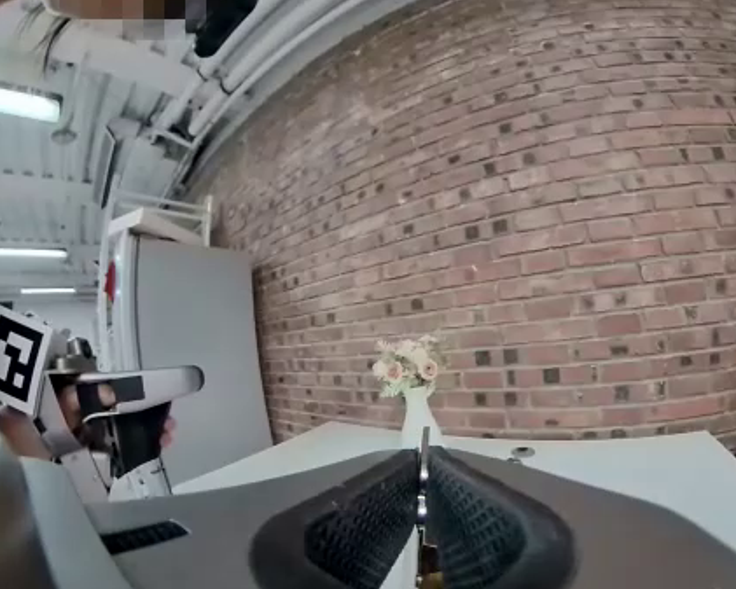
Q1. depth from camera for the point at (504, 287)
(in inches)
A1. That's 25.8 inches.

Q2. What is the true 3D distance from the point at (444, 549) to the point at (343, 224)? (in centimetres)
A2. ~103.8 centimetres

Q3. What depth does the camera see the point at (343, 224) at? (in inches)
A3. 40.7 inches from the camera.

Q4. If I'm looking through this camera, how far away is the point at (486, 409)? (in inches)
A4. It's about 26.0 inches away.

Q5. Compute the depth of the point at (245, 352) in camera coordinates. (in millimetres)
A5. That's 1190 millimetres.

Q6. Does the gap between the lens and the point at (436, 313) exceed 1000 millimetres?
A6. No

